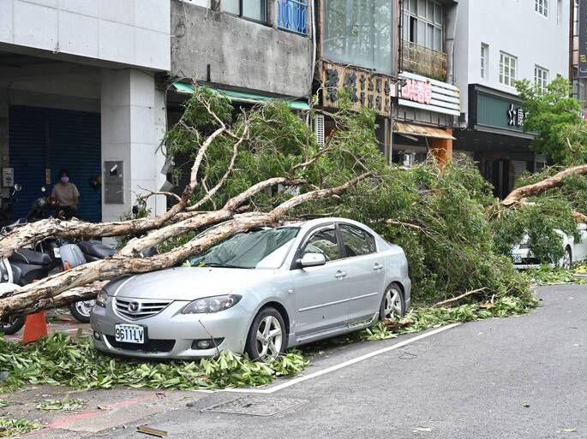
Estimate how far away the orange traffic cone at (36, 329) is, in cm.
974.2
